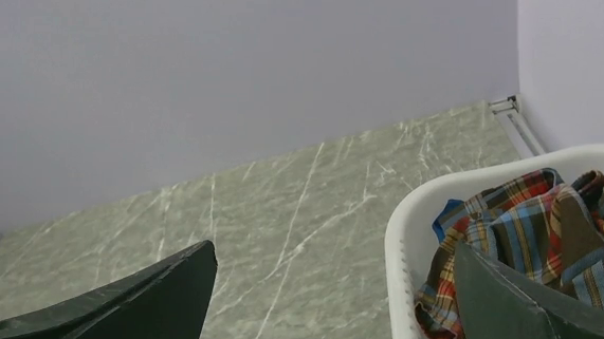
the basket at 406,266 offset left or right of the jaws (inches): 2.4 right
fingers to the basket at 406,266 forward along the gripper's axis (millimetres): 121
